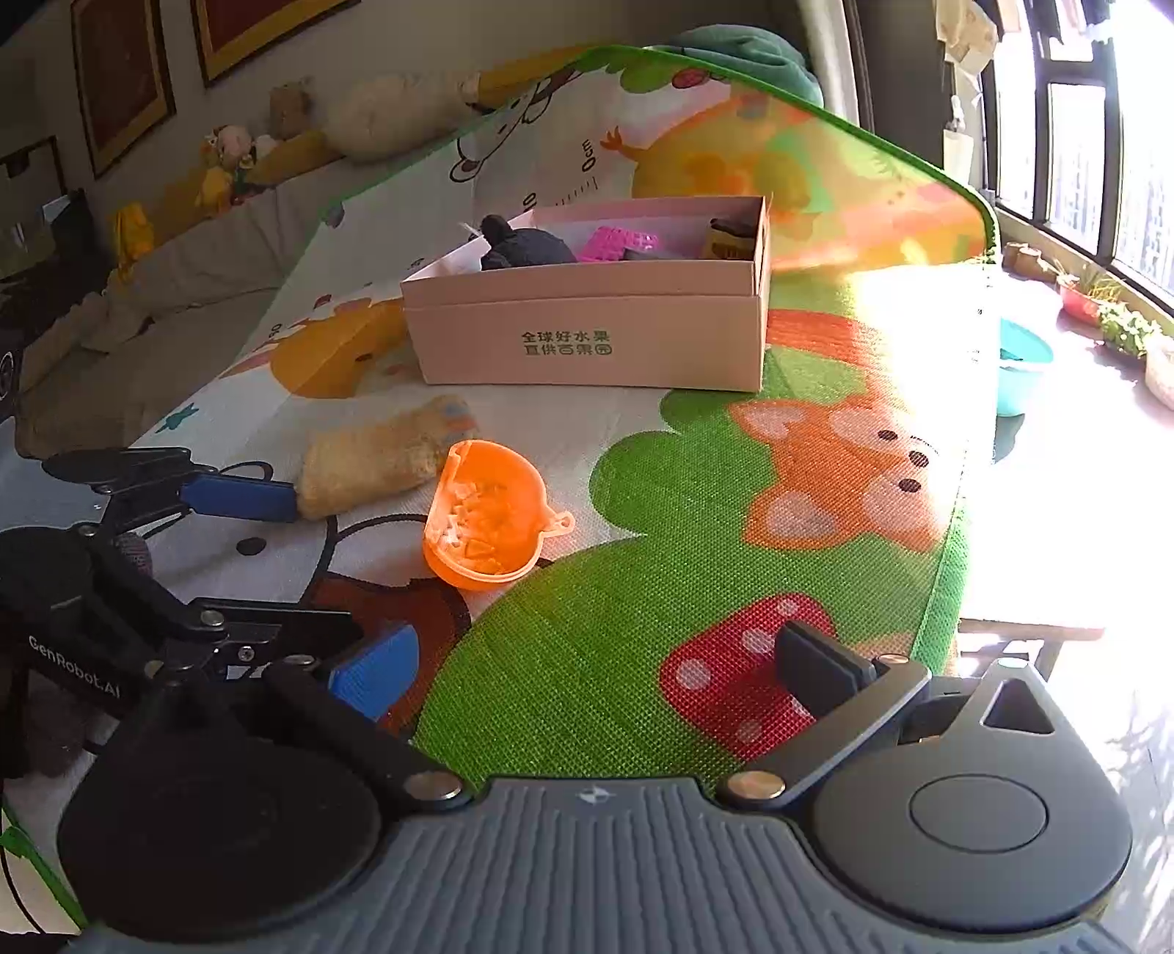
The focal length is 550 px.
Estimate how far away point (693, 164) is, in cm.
46.8
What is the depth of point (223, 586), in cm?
20.8
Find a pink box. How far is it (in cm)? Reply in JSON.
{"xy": [670, 323], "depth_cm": 25.1}
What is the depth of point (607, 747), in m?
0.14
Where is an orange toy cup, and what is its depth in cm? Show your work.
Location: (491, 518)
Edge pixels: (430, 566), (534, 467)
Size in the image = √((534 - 430)² + (566 - 467)²) = 144 px
Real size ≈ 4.8 cm
Depth = focal length × real size / size in the image = 550 × 4.8 / 144 = 18.3 cm
